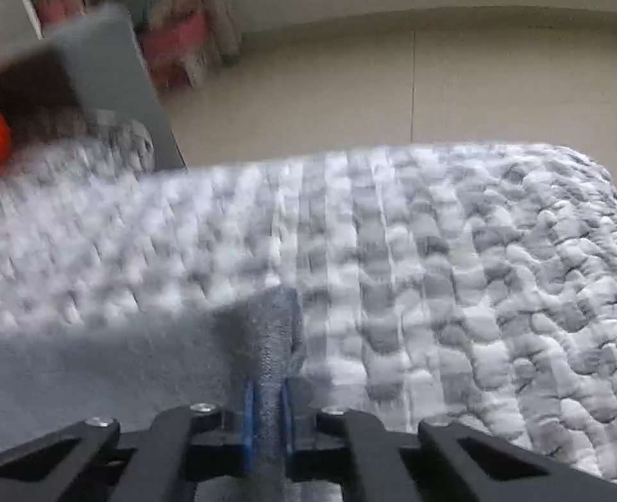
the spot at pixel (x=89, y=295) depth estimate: 0.306m
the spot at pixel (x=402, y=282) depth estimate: 0.257m
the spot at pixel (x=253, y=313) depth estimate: 0.178m
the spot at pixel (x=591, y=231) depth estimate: 0.257m
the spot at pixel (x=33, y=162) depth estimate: 0.556m
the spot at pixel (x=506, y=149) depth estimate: 0.342m
